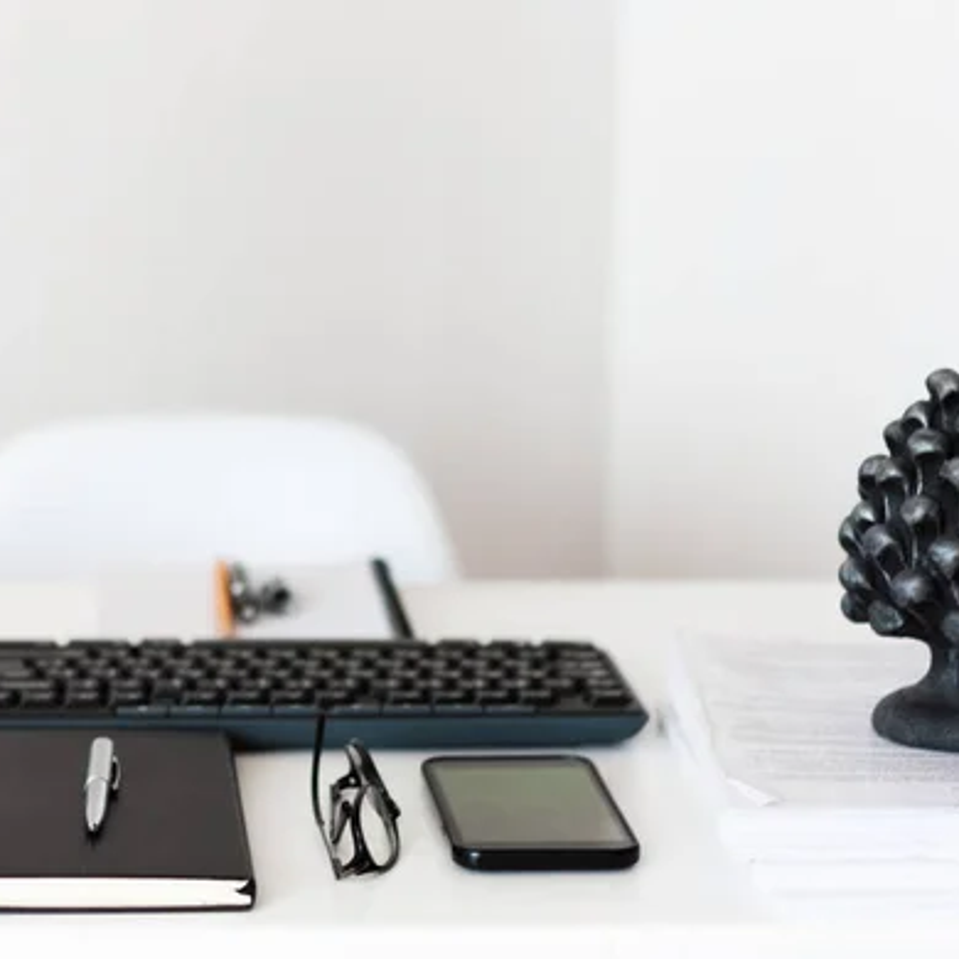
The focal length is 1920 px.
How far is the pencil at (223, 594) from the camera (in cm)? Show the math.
Opposite edges: (221, 561), (226, 637)
Real size across the line of sight ~ 5.5 cm
Size in the image = sqrt((226 - 221)**2 + (637 - 561)**2) = 76 px
Distance from the camera = focal length * real size / size in the image = 1920 * 5.5 / 76 = 138.9 cm
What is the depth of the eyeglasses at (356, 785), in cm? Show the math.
Opposite edges: (320, 712), (379, 874)
Real size across the line of sight ~ 8.2 cm
Size in the image = sqrt((379 - 320)**2 + (874 - 712)**2) = 172 px
Distance from the camera = focal length * real size / size in the image = 1920 * 8.2 / 172 = 91.5 cm
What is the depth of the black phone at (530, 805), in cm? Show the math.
Opposite edges: (436, 812), (622, 813)
Real size across the line of sight ~ 8.9 cm
Size in the image = sqrt((622 - 436)**2 + (813 - 812)**2) = 186 px
Distance from the camera = focal length * real size / size in the image = 1920 * 8.9 / 186 = 91.9 cm
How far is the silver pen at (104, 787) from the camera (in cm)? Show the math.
Opposite edges: (108, 736), (93, 837)
Real size across the line of sight ~ 4.9 cm
Size in the image = sqrt((108 - 93)**2 + (837 - 736)**2) = 102 px
Distance from the camera = focal length * real size / size in the image = 1920 * 4.9 / 102 = 92.2 cm
